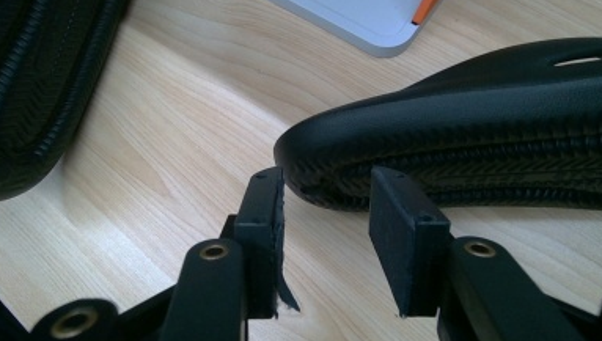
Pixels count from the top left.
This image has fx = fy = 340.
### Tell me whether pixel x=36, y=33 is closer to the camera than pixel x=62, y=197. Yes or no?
yes

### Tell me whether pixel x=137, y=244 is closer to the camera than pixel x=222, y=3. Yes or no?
yes

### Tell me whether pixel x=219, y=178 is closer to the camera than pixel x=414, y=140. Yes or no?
no

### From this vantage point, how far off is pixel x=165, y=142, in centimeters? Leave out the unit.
25

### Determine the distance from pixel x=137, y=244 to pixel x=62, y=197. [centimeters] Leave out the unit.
7

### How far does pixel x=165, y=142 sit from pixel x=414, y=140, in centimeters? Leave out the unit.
18

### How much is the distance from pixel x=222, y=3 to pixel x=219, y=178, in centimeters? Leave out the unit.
15

